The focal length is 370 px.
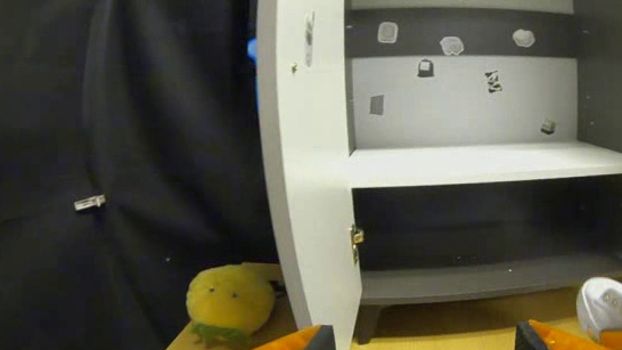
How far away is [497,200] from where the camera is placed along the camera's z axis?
67.2cm

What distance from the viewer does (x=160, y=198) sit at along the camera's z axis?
96.2 cm

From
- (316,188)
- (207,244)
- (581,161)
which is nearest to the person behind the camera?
(316,188)

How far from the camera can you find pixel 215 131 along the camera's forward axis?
35.50 inches

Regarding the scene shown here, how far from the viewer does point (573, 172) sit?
410mm

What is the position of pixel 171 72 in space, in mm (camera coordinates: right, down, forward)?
(-385, -289, 884)

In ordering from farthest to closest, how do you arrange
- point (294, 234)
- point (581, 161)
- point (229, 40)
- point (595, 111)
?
point (229, 40)
point (595, 111)
point (581, 161)
point (294, 234)

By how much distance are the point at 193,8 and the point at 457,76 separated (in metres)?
0.700

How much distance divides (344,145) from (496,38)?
466 millimetres

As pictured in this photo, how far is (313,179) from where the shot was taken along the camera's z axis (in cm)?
31.5

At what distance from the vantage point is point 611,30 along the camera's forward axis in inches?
16.80

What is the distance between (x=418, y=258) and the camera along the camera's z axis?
0.576 meters

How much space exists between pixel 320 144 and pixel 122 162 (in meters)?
0.805

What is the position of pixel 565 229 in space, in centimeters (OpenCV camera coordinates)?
(47.4, 12.9, 56.3)

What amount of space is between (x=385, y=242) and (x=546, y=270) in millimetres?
296

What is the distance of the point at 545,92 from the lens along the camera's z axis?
24.93 inches

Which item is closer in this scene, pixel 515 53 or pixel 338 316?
pixel 338 316

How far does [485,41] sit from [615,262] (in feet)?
1.818

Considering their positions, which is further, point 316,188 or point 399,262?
point 399,262

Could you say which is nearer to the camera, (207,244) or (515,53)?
(515,53)

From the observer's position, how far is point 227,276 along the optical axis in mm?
666

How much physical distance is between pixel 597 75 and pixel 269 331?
839mm

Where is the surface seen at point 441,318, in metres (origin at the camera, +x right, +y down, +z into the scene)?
(0.211, 0.291, 0.565)
